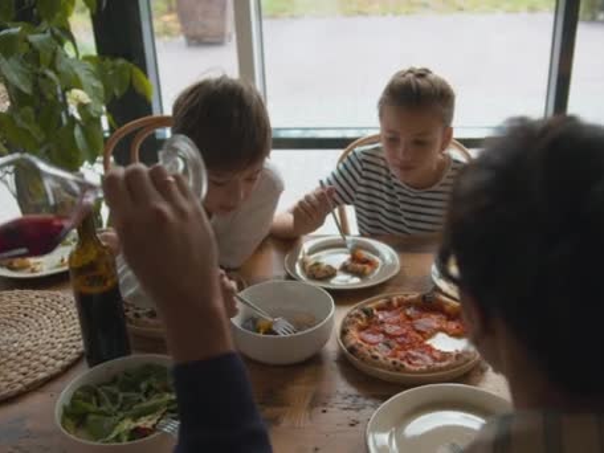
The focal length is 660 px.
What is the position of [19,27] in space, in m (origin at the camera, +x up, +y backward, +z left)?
(0.61, -2.04, 0.86)

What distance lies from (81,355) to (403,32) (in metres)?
2.07

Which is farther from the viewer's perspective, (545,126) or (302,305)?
(302,305)

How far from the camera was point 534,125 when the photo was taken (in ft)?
2.01

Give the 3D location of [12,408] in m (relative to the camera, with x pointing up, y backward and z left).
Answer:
(-0.29, -1.06, 0.46)

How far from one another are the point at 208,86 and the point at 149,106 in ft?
4.29

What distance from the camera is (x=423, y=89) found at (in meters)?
1.80

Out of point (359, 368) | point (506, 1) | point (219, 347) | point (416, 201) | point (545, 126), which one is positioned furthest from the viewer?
point (506, 1)

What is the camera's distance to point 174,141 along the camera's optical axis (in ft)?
2.97

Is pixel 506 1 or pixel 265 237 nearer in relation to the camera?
pixel 265 237

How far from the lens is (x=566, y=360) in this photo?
0.59 metres

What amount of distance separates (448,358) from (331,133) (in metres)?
1.90

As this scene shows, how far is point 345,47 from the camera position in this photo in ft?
9.31

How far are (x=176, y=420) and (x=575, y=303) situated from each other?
59cm

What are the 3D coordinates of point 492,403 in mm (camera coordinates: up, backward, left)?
(-268, -996, -289)

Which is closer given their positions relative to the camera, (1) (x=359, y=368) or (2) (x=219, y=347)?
(2) (x=219, y=347)

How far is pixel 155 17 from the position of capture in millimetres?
2730

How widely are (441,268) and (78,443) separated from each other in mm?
542

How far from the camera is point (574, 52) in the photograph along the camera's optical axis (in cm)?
255

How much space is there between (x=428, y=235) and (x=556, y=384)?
3.46 ft

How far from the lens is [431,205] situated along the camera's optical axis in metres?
1.98

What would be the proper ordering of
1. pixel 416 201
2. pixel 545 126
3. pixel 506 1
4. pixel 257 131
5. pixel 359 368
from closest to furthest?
1. pixel 545 126
2. pixel 359 368
3. pixel 257 131
4. pixel 416 201
5. pixel 506 1

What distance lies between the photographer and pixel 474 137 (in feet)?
9.01
